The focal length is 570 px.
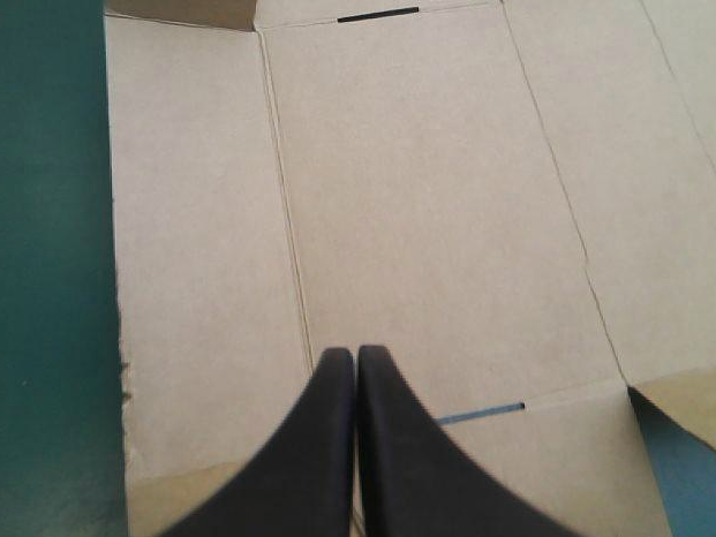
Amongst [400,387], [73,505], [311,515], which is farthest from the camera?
[73,505]

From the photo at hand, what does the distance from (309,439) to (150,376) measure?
0.905ft

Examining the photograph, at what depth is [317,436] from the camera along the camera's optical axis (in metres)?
0.083

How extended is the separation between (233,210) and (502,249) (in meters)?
0.173

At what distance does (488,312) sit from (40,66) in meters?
0.342

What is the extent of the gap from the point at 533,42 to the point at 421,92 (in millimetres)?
91

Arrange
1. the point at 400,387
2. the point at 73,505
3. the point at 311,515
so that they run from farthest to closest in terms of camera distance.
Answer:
the point at 73,505, the point at 400,387, the point at 311,515

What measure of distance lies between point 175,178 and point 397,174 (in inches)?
5.69

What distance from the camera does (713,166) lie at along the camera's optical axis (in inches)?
15.07

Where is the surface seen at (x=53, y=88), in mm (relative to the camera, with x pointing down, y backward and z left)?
(-123, -382, 206)

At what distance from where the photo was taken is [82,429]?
32.4cm

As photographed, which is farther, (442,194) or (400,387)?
(442,194)

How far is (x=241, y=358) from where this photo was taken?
13.27 inches

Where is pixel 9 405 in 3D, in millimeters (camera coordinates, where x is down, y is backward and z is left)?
(77, -326, 195)

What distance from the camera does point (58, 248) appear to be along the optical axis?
35.2 centimetres

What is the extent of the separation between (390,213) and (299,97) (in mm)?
105

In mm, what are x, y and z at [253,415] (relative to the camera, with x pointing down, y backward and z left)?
(83, -328, 59)

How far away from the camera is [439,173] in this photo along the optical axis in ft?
1.234

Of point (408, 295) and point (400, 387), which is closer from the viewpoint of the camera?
point (400, 387)

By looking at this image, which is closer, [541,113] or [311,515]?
[311,515]

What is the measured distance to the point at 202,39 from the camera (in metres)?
0.398

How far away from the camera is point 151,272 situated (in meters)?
0.349

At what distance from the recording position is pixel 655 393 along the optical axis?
331 millimetres
